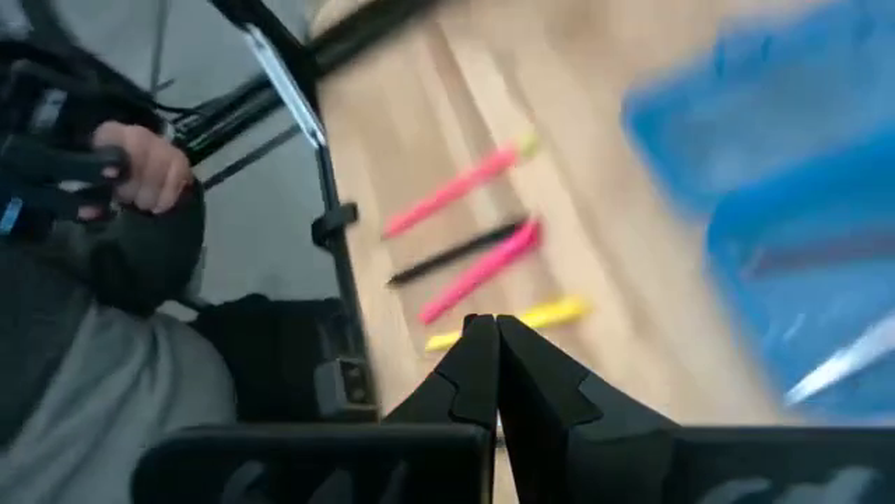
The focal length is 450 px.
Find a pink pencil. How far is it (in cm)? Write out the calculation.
Location: (523, 240)
Edge pixels: (423, 321), (540, 226)
Apparent span = sqrt((540 - 423)^2 + (321 - 226)^2) = 151 px
True span ≈ 13.0 cm
Distance = focal length * true span / apparent span = 450 * 13.0 / 151 = 38.7 cm
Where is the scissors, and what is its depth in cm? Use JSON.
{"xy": [871, 347], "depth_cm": 26.6}
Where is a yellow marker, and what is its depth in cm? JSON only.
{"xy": [551, 314], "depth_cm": 34.8}
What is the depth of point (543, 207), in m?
0.393
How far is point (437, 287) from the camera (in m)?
0.405
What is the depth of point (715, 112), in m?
0.359
